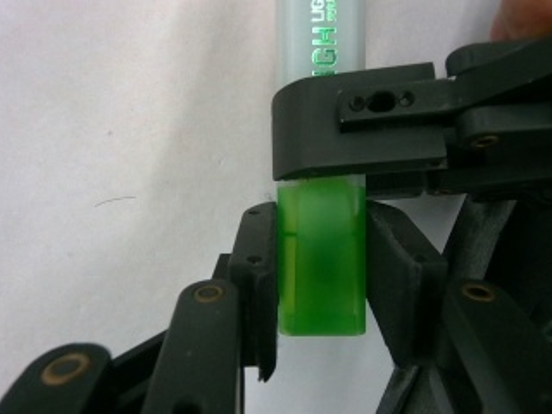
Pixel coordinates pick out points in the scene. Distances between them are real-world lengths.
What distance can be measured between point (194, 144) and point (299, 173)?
8.0cm

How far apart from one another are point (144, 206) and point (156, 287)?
1.22 inches

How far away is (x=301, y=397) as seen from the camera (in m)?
0.150

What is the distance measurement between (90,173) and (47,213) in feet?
0.067

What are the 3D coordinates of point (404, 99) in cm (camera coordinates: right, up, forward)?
(2.6, 2.1, 7.3)

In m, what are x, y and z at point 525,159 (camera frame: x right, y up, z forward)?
(0.072, 0.014, 0.105)

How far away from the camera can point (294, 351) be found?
15.0 cm

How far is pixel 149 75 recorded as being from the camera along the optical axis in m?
0.145

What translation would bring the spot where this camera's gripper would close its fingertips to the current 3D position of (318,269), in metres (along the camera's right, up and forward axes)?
(-0.005, -0.006, -0.032)

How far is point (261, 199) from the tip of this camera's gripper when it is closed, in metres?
0.043

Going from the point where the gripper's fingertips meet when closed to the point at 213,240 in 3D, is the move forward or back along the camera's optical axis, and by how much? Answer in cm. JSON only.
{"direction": "forward", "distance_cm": 3.3}

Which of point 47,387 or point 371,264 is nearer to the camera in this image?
point 47,387

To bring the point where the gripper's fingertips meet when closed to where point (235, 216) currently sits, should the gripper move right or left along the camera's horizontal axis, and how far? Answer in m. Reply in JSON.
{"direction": "left", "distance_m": 0.030}

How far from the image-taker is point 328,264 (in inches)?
3.17

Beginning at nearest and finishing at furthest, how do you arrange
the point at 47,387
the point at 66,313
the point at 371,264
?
the point at 47,387 → the point at 371,264 → the point at 66,313

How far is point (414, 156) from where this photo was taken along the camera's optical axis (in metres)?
0.080

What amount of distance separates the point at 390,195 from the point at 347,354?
7.6 centimetres

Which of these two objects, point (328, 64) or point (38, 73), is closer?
point (328, 64)

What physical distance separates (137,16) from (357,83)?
109mm

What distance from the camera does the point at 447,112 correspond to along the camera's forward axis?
0.082 m

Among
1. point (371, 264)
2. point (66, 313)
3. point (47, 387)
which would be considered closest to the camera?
point (47, 387)

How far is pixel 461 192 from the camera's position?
0.384ft

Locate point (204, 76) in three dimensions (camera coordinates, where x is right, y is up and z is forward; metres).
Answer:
(-0.028, 0.051, 0.148)

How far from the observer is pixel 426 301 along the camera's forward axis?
0.062 meters

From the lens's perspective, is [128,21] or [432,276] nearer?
[432,276]

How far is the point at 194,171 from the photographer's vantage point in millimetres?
146

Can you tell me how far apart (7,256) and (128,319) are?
48 mm
